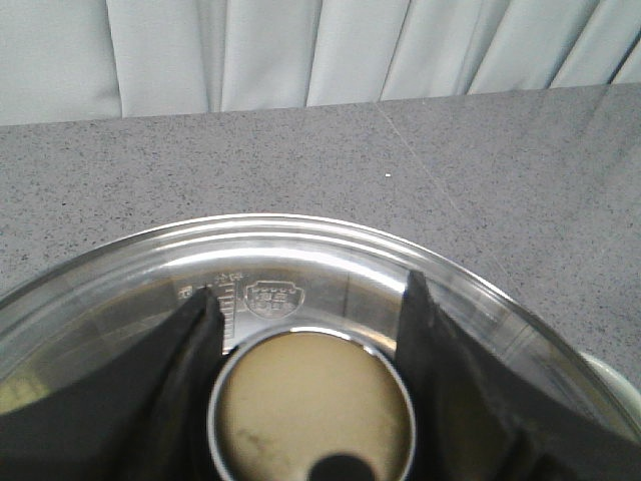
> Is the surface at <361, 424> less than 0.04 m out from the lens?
no
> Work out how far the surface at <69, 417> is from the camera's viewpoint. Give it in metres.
0.067 m
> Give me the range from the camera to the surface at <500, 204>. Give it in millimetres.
474 mm
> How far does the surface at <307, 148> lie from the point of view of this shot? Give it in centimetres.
48.9 cm
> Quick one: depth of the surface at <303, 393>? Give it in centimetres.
9.6 cm
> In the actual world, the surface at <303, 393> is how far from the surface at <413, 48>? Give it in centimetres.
50.9 cm
